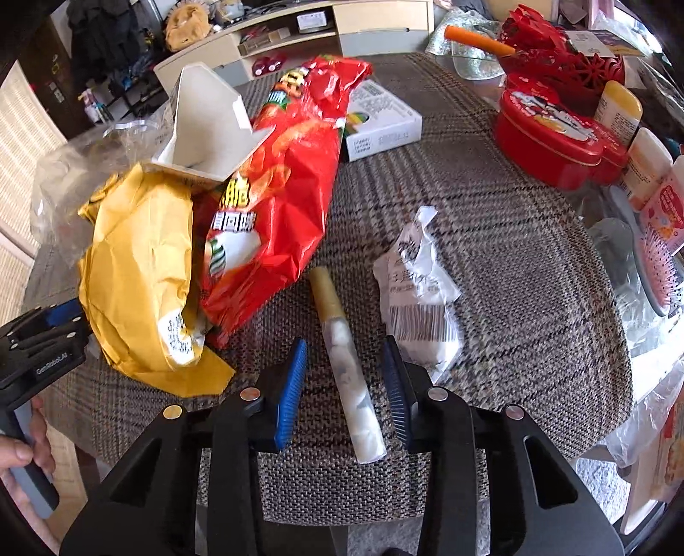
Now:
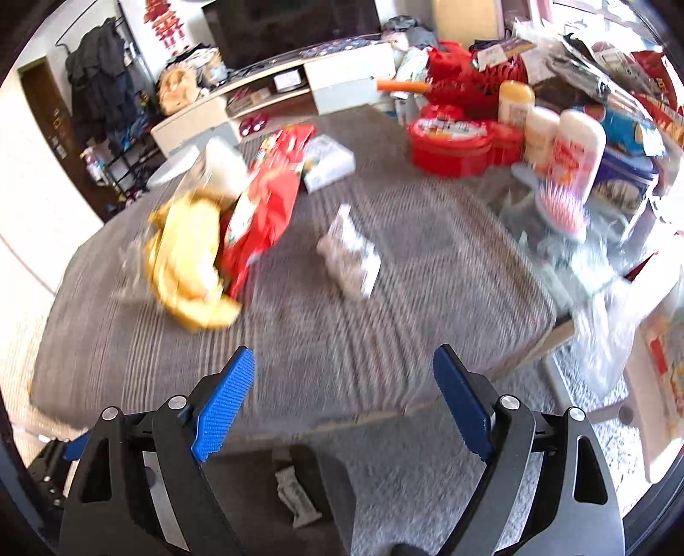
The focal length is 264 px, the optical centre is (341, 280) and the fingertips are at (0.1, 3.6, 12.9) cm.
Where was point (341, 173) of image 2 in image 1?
[400, 137]
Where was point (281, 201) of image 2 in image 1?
[311, 183]
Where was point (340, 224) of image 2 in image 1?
[414, 243]
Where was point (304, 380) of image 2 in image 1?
[340, 496]
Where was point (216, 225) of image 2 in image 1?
[187, 235]
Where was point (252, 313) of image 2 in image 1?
[255, 375]
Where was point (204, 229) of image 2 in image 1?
[164, 247]
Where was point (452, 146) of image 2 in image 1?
[562, 144]
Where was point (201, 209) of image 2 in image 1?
[159, 203]
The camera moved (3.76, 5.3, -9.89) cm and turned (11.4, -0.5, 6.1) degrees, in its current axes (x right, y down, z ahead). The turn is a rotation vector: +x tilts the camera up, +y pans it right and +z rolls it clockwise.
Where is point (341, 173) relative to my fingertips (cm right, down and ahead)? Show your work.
Same point in image 1: (400, 137)
Lens distortion: too large to triangulate
Depth by eye ~ 29.5 cm
Right of the camera ~ 0.0 cm
Down from the camera ~ -12.8 cm
Offset = (right, down, depth) - fingertips = (0.0, -12.8, 29.5) - (0.1, 3.6, 12.9) = (-0.1, -16.4, 16.6) cm
Between the fingers? no
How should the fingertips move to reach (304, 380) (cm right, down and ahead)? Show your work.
Same point in image 1: (340, 496)
Lens distortion: too large to triangulate
Depth by eye ~ 17.1 cm
Right of the camera ~ -2.5 cm
Down from the camera ~ 6.8 cm
Offset = (right, down, depth) - fingertips = (-2.5, 6.8, 17.1) - (0.1, 3.6, 12.9) = (-2.6, 3.2, 4.2) cm
Between the fingers? no
